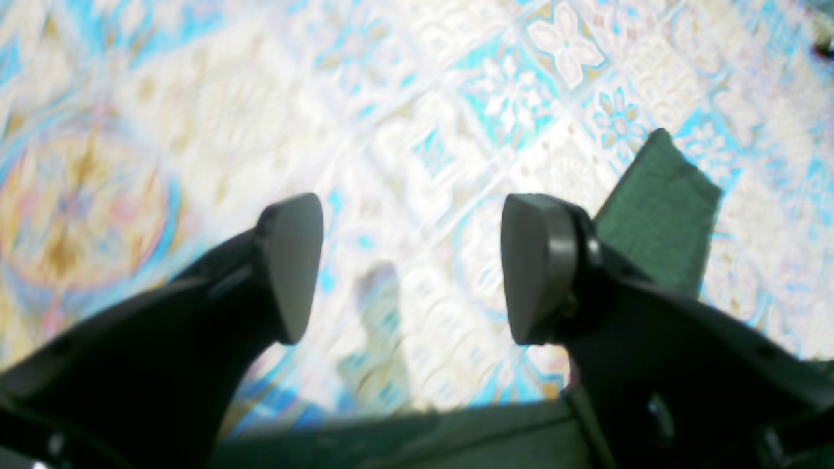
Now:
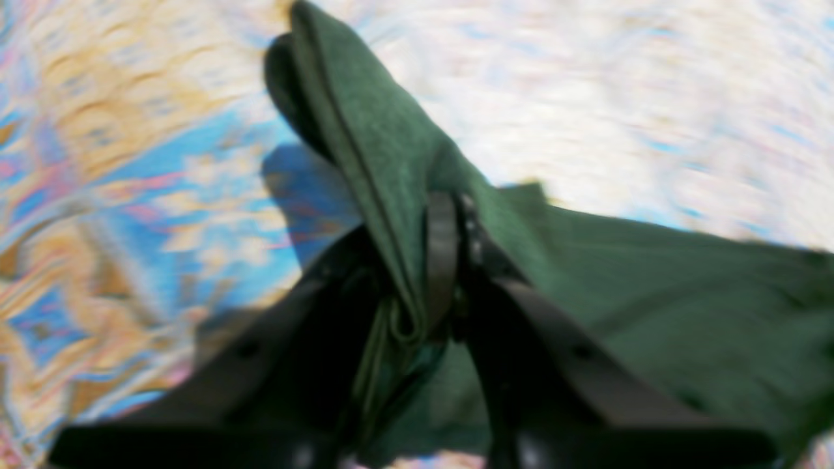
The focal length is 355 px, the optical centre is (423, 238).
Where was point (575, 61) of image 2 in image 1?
[420, 247]
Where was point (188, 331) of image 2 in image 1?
out of view
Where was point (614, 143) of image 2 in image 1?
[466, 322]
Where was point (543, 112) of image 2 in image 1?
[389, 307]
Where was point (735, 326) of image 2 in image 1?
out of view
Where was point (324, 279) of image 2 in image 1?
on the gripper
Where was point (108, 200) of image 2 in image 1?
out of view
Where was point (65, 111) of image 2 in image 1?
out of view
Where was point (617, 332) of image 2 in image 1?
out of view
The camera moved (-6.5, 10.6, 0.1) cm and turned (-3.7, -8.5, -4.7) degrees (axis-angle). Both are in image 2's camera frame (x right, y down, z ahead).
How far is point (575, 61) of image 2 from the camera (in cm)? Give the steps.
In image 1: (420, 247)
Lens distortion: small
Corrected for the turn = (420, 247) rotated by (3.7, 8.5, 4.7) degrees = (473, 226)
Parallax in y = 226 - 61 = 165 px
Pixels from centre = 226 - 238 = -12 px
Depth = (focal length · move down - pixels from centre · move ahead) / parallax = (355 · 10.6 - (-12) · 0.1) / 165 = (3763 - (-1.2)) / 165 = 3764.2 / 165 = 22.8 cm
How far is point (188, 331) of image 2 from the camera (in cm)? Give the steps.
In image 1: out of view, so can't triangulate
Depth by eye ≈ 16.6 cm
